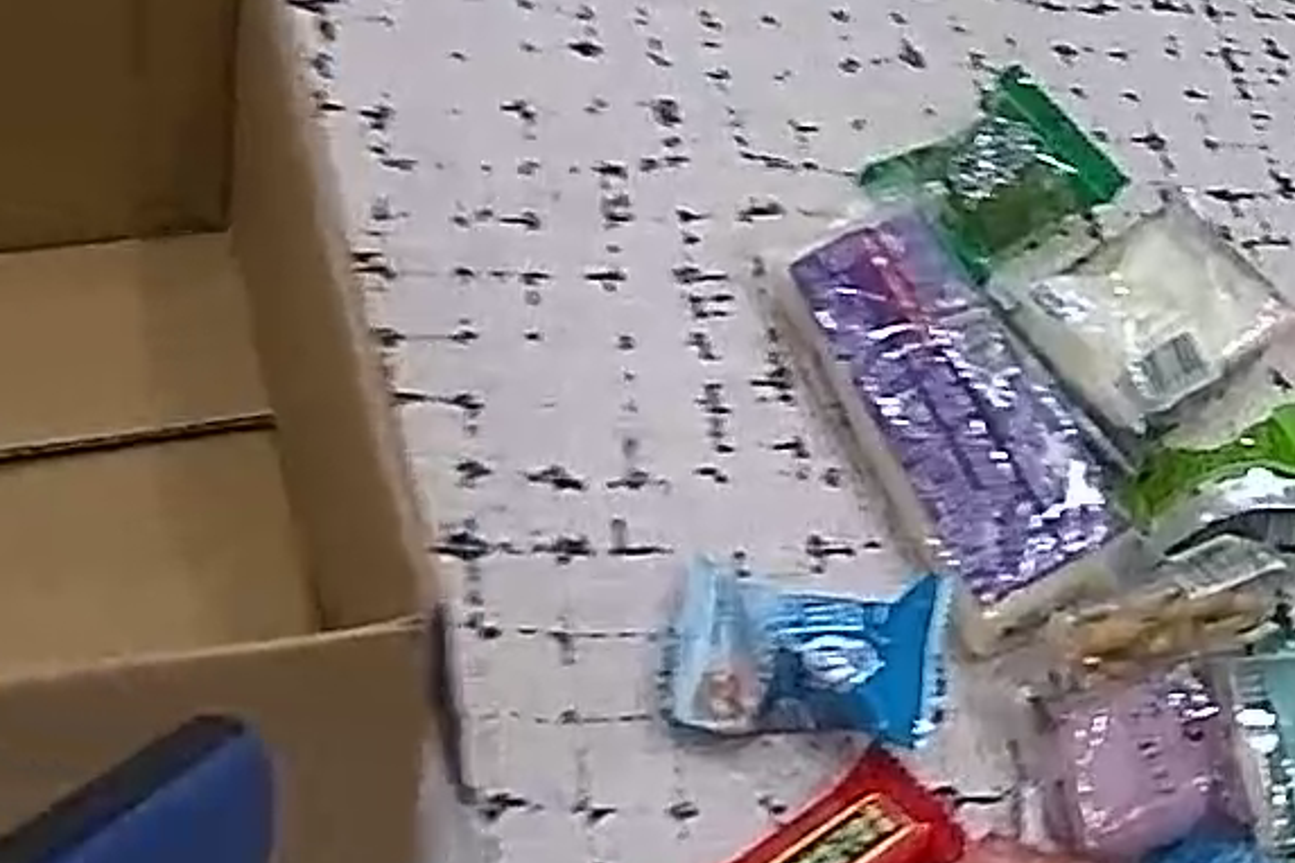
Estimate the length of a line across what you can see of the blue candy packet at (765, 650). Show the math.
True span ≈ 5.8 cm
Endpoints: (669, 642), (942, 666)
Span in pixels = √((942 - 669)² + (666 - 642)²) = 274 px
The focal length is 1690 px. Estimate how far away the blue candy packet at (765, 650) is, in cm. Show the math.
Distance from the camera = focal length · true span / span in pixels = 1690 · 5.8 / 274 = 35.8 cm
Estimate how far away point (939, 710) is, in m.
0.378
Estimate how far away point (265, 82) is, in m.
0.347
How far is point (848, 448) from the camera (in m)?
0.416
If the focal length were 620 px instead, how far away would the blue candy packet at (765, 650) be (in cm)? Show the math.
Distance from the camera = focal length · true span / span in pixels = 620 · 5.8 / 274 = 13.1 cm
